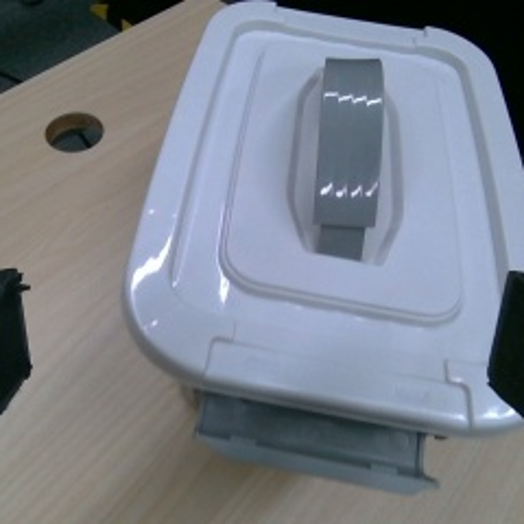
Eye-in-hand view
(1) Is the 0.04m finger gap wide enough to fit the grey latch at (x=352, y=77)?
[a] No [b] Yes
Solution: [b] Yes
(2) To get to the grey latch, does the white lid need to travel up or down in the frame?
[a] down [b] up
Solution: [b] up
